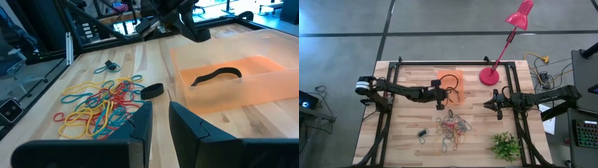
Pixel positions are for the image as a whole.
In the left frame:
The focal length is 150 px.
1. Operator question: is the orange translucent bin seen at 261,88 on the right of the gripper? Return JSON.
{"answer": true}
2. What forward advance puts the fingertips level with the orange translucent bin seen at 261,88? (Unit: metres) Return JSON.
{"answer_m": 0.133}
